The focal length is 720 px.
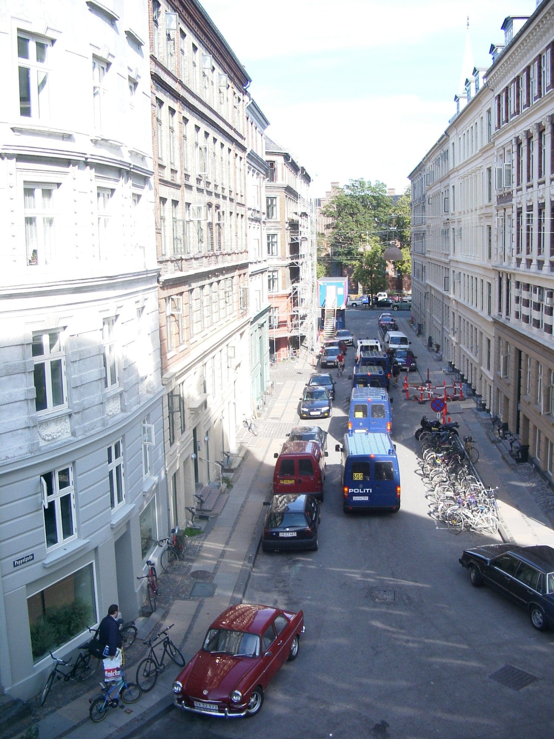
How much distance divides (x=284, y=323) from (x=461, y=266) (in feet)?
44.7

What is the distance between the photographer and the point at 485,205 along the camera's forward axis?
35719 mm

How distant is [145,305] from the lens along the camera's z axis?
1717 cm

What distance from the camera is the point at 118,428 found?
1441cm

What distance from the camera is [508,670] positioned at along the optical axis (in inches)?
517

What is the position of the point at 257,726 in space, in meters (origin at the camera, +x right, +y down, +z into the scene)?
(-0.31, 5.74, 11.64)

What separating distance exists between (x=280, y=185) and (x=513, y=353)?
26562 mm

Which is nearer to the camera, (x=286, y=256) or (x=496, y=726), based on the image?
(x=496, y=726)

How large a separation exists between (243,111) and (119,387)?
906 inches

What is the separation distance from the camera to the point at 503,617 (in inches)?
607

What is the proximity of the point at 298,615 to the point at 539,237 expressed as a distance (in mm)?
17264

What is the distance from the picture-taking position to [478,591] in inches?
659

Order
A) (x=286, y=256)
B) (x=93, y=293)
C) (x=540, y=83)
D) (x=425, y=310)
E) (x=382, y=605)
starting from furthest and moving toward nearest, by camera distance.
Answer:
1. (x=425, y=310)
2. (x=286, y=256)
3. (x=540, y=83)
4. (x=382, y=605)
5. (x=93, y=293)

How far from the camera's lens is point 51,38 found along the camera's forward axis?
1217 centimetres

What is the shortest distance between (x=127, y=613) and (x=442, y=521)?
10.1 m

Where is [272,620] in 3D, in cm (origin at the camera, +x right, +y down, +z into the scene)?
(-8, 448, 1290)

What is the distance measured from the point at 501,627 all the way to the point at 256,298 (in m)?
28.2

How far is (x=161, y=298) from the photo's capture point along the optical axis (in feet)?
63.3

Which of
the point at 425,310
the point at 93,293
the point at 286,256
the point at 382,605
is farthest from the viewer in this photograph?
the point at 425,310

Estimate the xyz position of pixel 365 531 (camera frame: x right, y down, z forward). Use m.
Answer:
(2.56, 4.70, 20.98)

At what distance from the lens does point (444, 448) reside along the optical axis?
87.0 ft

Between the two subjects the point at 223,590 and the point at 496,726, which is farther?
the point at 223,590

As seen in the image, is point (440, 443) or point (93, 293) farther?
point (440, 443)
